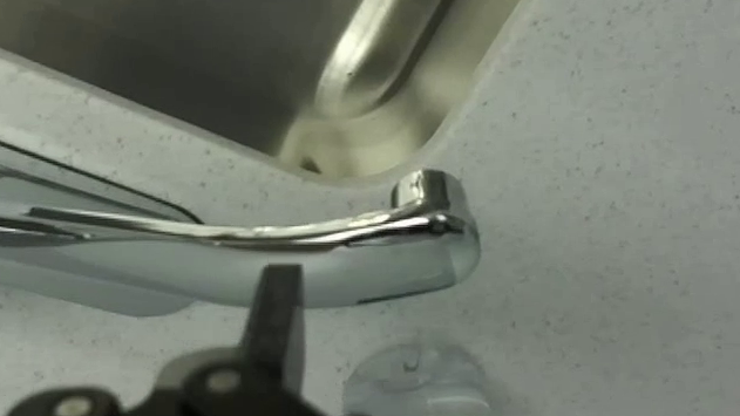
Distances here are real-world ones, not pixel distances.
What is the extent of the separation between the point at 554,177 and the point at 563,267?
0.054 metres

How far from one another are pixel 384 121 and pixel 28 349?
0.694 feet

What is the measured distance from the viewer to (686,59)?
367 mm

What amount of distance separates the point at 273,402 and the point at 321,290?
0.129 meters

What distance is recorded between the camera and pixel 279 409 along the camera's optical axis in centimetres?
11.0

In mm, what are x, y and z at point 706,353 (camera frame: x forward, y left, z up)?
(468, -181, -78)

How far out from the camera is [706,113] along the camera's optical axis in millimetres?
383

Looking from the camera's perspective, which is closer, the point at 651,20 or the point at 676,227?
the point at 651,20

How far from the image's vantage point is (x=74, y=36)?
0.457 m

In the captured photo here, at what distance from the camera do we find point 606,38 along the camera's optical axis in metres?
0.359

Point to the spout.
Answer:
(185, 263)

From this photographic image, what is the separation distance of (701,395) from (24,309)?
1.187 feet

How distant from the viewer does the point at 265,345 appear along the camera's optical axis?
0.128m

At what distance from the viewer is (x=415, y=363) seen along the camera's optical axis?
1.450ft

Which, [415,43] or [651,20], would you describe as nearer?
[651,20]

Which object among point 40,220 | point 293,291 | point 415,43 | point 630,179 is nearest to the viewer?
point 293,291

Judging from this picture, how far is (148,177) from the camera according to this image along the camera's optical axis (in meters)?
0.372

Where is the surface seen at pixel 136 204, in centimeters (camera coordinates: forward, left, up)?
(37.5, 10.2, 0.2)
